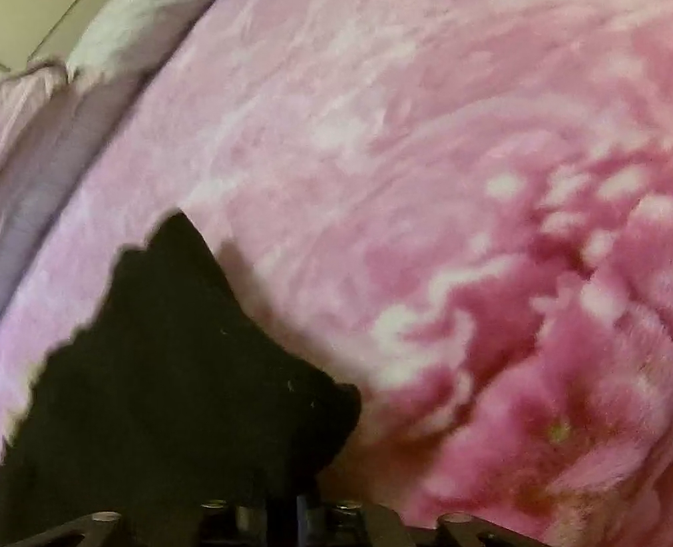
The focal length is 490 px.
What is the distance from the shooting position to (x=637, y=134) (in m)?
0.163

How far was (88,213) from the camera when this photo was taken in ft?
1.963

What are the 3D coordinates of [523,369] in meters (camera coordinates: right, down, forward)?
(0.062, 0.029, 0.154)

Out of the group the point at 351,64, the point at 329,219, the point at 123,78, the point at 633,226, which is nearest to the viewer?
the point at 633,226

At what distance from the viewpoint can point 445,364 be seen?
0.560ft

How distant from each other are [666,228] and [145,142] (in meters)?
0.570

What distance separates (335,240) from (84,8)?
87.19 inches

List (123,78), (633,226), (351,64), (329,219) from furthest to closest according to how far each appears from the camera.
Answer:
1. (123,78)
2. (351,64)
3. (329,219)
4. (633,226)

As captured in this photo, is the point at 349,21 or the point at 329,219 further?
the point at 349,21

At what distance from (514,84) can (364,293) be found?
0.126 meters

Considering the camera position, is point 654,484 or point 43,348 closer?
point 654,484

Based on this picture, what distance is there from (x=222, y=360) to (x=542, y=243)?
13.2cm

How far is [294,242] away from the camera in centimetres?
26.3

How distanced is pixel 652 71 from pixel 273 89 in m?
0.301

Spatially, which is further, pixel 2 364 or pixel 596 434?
pixel 2 364

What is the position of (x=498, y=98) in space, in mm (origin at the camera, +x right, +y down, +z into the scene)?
(78, -85, 219)

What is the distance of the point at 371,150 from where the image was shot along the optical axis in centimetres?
26.2

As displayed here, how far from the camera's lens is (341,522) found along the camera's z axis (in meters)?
0.093

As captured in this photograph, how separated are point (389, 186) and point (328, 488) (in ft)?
0.465

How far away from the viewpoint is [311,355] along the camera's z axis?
0.211 metres

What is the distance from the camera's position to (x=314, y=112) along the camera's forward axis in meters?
0.326

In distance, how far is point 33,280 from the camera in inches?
25.38

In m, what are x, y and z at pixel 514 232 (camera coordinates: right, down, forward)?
(0.067, -0.017, 0.180)
